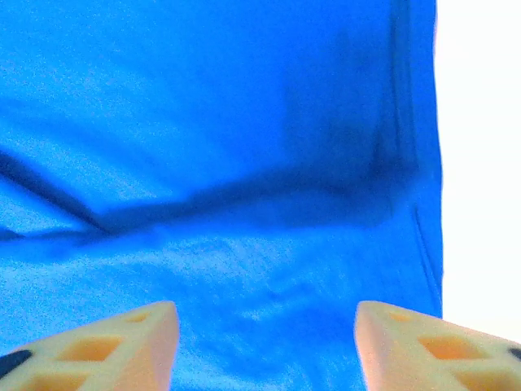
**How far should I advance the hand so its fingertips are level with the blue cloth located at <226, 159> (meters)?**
Approximately 0.075 m.

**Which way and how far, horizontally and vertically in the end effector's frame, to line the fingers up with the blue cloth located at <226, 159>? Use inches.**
Left: 0.7 in; up: 0.9 in.

